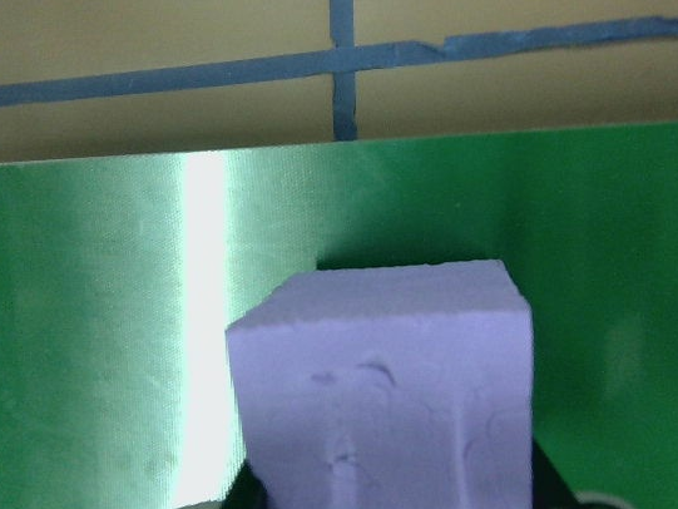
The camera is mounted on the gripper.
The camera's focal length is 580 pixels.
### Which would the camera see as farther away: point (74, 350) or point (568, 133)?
point (74, 350)

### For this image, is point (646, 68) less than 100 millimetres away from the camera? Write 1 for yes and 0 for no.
0

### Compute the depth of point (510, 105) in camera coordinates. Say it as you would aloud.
two hundred thirty millimetres

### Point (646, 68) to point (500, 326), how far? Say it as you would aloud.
one hundred fifty-five millimetres

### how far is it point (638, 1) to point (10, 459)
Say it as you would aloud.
two hundred eighty-nine millimetres

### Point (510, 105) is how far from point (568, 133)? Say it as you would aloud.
sixty-nine millimetres

